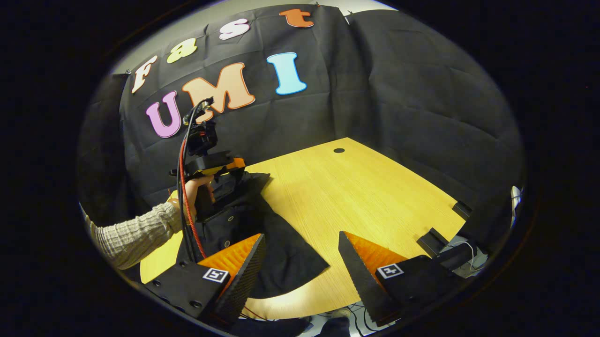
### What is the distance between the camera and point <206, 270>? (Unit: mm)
about 67 mm

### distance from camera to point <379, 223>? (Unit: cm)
about 31.7 cm

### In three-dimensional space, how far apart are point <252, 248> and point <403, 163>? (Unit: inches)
about 38.3 in

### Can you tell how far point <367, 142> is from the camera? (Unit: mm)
about 843 mm

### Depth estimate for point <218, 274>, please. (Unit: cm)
about 6.6 cm

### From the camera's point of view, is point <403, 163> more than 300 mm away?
yes

